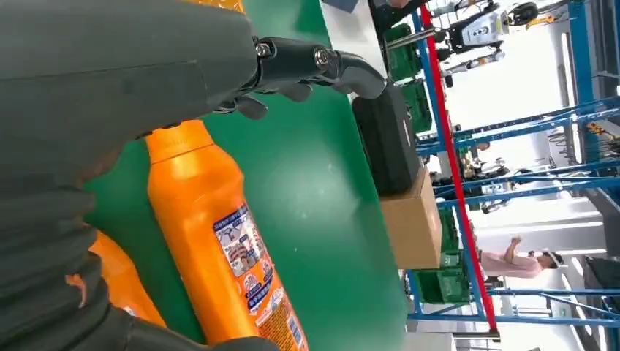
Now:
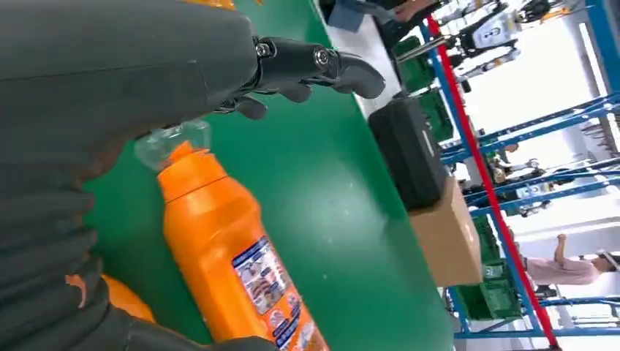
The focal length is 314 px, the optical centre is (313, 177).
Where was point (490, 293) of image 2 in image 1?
[444, 280]
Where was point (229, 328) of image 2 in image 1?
[205, 288]
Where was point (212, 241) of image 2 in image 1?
[195, 205]
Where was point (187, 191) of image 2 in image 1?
[173, 155]
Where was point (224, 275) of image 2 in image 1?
[205, 238]
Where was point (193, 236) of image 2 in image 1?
[177, 198]
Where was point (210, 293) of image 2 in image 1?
[190, 253]
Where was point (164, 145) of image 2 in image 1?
hidden
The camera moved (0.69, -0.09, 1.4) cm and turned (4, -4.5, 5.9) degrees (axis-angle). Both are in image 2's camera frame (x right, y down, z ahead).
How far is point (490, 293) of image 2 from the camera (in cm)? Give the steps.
Same point in image 1: (444, 280)
Lens distortion: small
With the camera's turn undone = (444, 280) rotated by (-4, 4.5, -5.9) degrees = (490, 293)
Parallax in x = 490 - 490 = 0 px, too small to triangulate
Depth ≈ 247.8 cm
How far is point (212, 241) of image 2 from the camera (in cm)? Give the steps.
Same point in image 1: (195, 205)
Lens distortion: small
With the camera's turn undone = (195, 205) rotated by (-4, 4.5, -5.9) degrees = (226, 237)
Parallax in x = 226 - 212 = 14 px
Pixels from centre = 226 - 313 = -87 px
Depth = (focal length × move right - pixels from centre × move ahead) / parallax = (314 × 0.69 - (-87) × 1.4) / 14 = (216.66 - (-121.8)) / 14 = 338.46 / 14 = 24.2 cm
